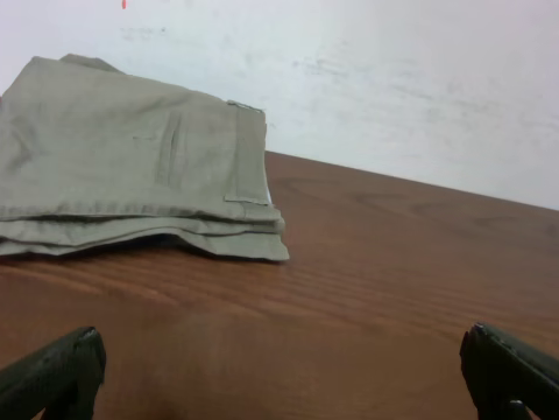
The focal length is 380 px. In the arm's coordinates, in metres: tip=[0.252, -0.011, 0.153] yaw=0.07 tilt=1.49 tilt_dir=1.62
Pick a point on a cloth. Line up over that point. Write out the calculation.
Cloth: at (120, 159)
Spot straight below the gripper: below the image
Error right in the image: about -0.133 m
Error up in the image: about 0.264 m
Image right, in the arm's axes = (cos(yaw), sin(yaw)) = (cos(0.07), sin(0.07)) = (0.998, 0.070)
Image up, in the arm's axes = (-sin(yaw), cos(yaw)) = (-0.070, 0.998)
Move = error right * image right + error up * image up = -0.133 * (0.998, 0.070) + 0.264 * (-0.070, 0.998) = (-0.151, 0.254) m
Target = tip + move = (0.252, -0.011) + (-0.151, 0.254) = (0.101, 0.243) m
Length of the move = sqrt((-0.151)^2 + 0.254^2) = 0.295 m
Already lined up (within 0.02 m)? 0.295 >= 0.02, so no
